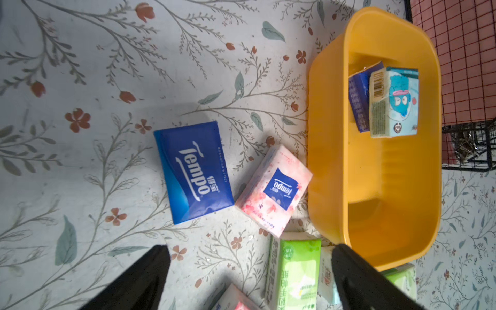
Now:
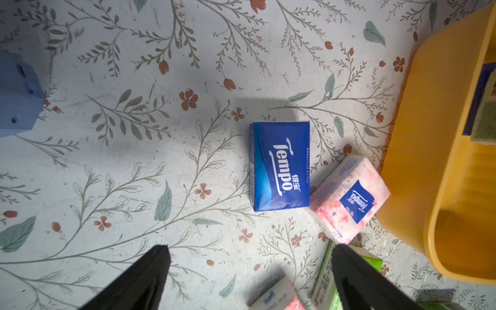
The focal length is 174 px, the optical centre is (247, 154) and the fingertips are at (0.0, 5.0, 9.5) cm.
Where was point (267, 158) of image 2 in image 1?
[175, 166]
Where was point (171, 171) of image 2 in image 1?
[69, 203]
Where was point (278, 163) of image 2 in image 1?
[189, 168]
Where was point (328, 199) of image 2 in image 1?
[253, 192]
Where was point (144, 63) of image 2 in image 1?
[9, 87]
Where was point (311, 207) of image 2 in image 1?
[238, 205]
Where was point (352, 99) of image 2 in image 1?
[265, 93]
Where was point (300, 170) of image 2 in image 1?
[215, 170]
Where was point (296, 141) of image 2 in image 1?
[205, 142]
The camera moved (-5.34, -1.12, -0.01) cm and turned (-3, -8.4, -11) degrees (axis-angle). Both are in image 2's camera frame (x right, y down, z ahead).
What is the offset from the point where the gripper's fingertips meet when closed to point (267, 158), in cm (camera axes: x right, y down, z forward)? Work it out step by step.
Match in image 1: (175, 166)
Lens distortion: small
Corrected for the turn = (175, 166) rotated by (3, 8.4, 11) degrees = (203, 146)
Parallax in x = 203 - 267 = -64 px
Pixels from centre = 203 - 247 = -44 px
Depth = (focal length * move right - pixels from centre * move ahead) / parallax = (174 * (-5.34) - (-44) * (-0.01)) / (-64) = (-929.16 - 0.44) / (-64) = -929.6 / (-64) = 14.5 cm
Right of the camera = (x - centre x) * depth / focal length = (267 - 247) * 14.5 / 174 = 1.7 cm
Down from the camera = (y - centre y) * depth / focal length = (158 - 154) * 14.5 / 174 = 0.3 cm
From the fingertips = (right, down, depth) - fingertips = (1.7, 0.3, 14.5) - (0.0, 5.0, 9.5) = (1.7, -4.7, 5.0) cm
Between the fingers? no
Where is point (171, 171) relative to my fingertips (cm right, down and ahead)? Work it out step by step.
Match in image 1: (69, 203)
Lens distortion: small
Corrected for the turn = (69, 203) rotated by (3, 8.4, 11) degrees = (111, 160)
Parallax in x = 111 - 171 = -60 px
Pixels from centre = 111 - 247 = -136 px
Depth = (focal length * move right - pixels from centre * move ahead) / parallax = (174 * (-5.34) - (-136) * (-0.01)) / (-60) = (-929.16 - 1.36) / (-60) = -930.52 / (-60) = 15.5 cm
Right of the camera = (x - centre x) * depth / focal length = (171 - 247) * 15.5 / 174 = -6.8 cm
Down from the camera = (y - centre y) * depth / focal length = (171 - 154) * 15.5 / 174 = 1.5 cm
From the fingertips = (right, down, depth) - fingertips = (-6.8, 1.5, 15.5) - (0.0, 5.0, 9.5) = (-6.8, -3.5, 6.0) cm
Between the fingers? no
